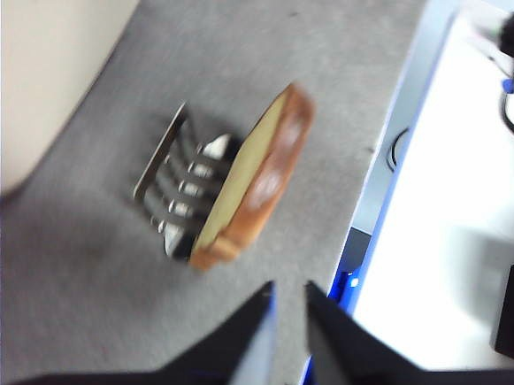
Input: if the hand moves 20 cm straight ahead, does it still fall short of the bread
Output: No.
Input: sideways offset the bread vs gripper
Output: Left 1.5 cm.
